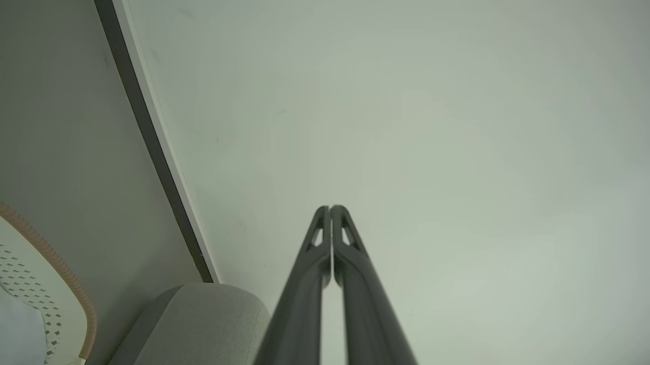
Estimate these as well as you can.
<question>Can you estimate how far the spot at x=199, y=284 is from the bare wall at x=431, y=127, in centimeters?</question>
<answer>Roughly 74.9 cm.</answer>
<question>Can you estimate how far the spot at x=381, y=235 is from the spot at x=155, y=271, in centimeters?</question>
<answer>Roughly 68.4 cm.</answer>
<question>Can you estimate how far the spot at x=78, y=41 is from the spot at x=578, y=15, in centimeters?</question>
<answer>Roughly 101.2 cm.</answer>
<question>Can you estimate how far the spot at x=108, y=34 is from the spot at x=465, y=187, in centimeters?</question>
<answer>Roughly 94.9 cm.</answer>
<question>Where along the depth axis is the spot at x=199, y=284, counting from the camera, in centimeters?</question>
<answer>I'd estimate 68.1 cm.</answer>
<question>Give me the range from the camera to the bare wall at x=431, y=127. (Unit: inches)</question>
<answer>It's 24.3 in away.</answer>
